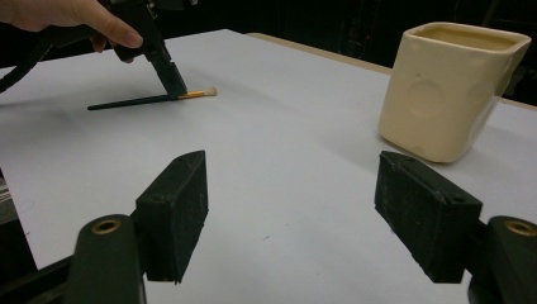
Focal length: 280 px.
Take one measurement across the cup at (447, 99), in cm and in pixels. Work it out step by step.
Actual size ≈ 13.3 cm
Edge pixels: (431, 159), (469, 25)
Size in pixels = sqrt((469 - 431)^2 + (159 - 25)^2) = 139 px
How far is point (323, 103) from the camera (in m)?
0.369
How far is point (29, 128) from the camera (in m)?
0.302
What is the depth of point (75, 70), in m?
0.444
